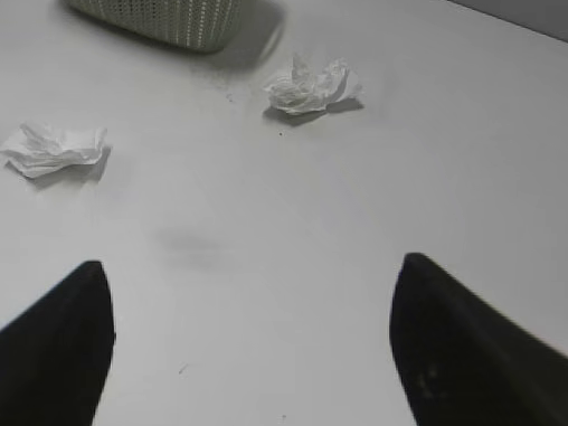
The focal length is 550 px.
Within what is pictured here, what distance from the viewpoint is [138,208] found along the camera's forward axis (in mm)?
404

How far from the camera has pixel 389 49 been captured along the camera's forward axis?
57.7cm

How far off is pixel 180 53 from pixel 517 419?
1.603 ft

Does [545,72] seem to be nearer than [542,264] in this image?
No

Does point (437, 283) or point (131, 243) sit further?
point (131, 243)

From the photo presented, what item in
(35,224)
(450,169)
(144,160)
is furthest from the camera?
(450,169)

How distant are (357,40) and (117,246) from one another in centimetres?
34.2

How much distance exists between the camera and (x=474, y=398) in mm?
88

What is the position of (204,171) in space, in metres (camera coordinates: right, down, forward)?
(-0.064, -0.033, 0.436)

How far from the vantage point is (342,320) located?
15.15 inches

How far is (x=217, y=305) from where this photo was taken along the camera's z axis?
37.3 centimetres

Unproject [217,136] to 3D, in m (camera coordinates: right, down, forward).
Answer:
(-0.056, -0.064, 0.459)

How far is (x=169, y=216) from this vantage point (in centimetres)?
40.5

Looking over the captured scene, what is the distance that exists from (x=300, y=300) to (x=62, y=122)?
0.238 meters

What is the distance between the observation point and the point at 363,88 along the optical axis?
533mm

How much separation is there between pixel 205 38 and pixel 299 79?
99mm

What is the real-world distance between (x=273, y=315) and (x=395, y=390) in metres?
0.091

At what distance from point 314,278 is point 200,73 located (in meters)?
0.227

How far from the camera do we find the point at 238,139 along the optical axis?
1.521 feet

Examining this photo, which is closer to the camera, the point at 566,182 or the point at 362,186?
the point at 362,186

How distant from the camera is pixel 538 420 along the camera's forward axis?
69 millimetres

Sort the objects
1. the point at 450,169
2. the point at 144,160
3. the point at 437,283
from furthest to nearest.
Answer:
the point at 450,169
the point at 144,160
the point at 437,283

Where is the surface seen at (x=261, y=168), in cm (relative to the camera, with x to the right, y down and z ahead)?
(-1.9, -3.7, 45.0)
